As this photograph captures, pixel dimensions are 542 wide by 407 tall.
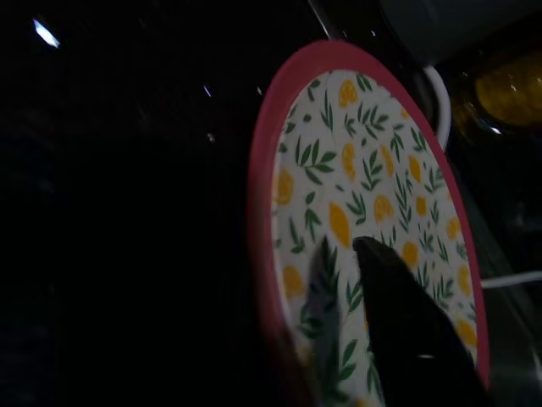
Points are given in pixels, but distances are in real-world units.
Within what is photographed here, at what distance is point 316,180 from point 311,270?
35mm

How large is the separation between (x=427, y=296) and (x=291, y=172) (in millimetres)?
58

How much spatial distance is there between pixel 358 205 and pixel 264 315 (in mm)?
77

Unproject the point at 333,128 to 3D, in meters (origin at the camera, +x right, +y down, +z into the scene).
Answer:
(0.025, -0.032, 0.148)

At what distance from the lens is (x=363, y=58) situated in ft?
0.557

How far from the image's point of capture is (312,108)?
0.136 metres

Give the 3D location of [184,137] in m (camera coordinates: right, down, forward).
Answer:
(-0.030, -0.022, 0.115)

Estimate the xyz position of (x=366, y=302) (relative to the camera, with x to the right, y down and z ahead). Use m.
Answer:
(0.024, 0.026, 0.089)

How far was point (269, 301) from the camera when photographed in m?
0.093

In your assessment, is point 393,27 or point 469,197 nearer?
point 393,27

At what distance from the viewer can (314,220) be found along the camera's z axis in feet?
0.410

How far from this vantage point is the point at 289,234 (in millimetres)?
112

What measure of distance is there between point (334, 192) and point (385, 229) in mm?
42

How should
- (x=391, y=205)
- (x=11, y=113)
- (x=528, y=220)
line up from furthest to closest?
1. (x=528, y=220)
2. (x=391, y=205)
3. (x=11, y=113)

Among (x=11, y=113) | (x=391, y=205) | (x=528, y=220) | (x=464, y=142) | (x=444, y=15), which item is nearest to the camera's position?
(x=11, y=113)

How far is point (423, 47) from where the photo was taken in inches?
10.58

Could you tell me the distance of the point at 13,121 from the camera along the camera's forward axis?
8.2cm

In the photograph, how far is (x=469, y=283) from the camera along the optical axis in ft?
0.695

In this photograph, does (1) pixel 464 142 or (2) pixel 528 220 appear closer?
(1) pixel 464 142

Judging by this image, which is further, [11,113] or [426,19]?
[426,19]

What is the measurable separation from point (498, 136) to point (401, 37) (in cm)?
17.9

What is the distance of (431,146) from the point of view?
0.205m

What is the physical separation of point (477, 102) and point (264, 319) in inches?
14.40
